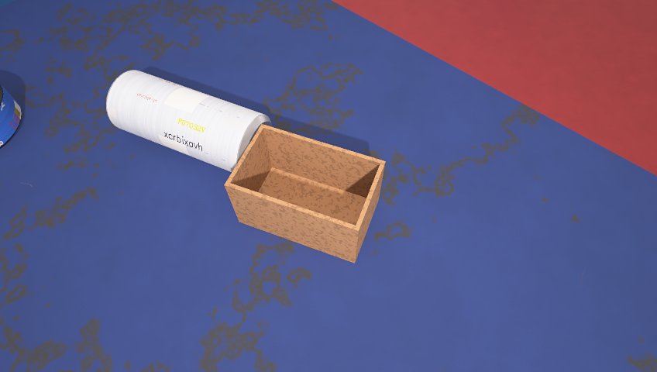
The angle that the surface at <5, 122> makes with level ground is 90 degrees.
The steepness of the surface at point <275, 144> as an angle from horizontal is 90 degrees.
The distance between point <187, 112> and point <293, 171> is 3.8 in.
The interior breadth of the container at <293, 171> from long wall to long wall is 2.1 in.
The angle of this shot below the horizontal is 58 degrees.
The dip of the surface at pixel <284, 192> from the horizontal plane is 0 degrees.
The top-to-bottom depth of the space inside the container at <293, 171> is 2.0 in.
